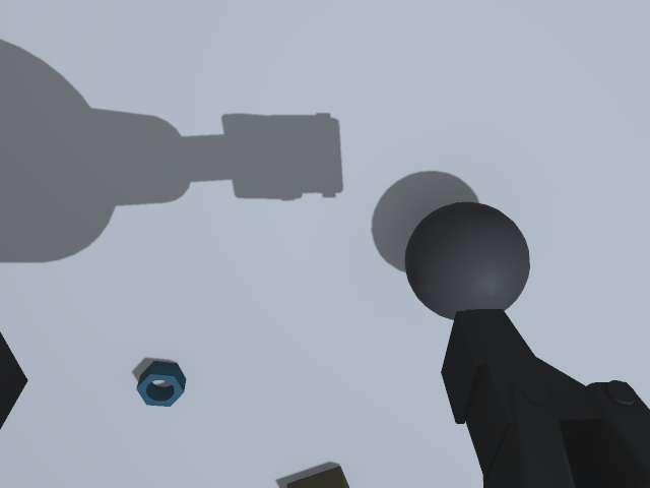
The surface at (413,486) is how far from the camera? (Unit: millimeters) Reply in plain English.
From where the picture was taken, the surface at (413,486) is about 250 mm away.

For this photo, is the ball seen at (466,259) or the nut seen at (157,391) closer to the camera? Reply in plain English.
When the ball seen at (466,259) and the nut seen at (157,391) are compared by distance to the camera, the closer is the ball.

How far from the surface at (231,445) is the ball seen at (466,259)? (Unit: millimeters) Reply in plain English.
In the real scene, the ball seen at (466,259) and the surface at (231,445) are separated by 144 mm, point to point.

